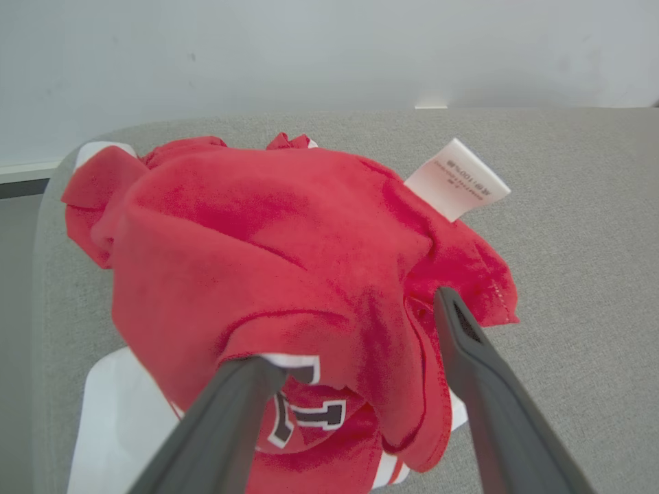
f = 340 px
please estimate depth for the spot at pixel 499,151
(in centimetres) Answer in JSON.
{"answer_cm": 34.4}
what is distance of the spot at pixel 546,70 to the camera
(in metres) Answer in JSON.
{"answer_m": 0.568}
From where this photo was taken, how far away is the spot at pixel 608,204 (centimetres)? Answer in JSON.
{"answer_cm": 31.5}
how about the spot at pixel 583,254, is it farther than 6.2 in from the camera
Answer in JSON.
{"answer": true}
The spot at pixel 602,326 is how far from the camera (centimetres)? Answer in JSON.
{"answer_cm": 24.5}
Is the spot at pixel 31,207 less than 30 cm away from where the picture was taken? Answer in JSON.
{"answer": false}
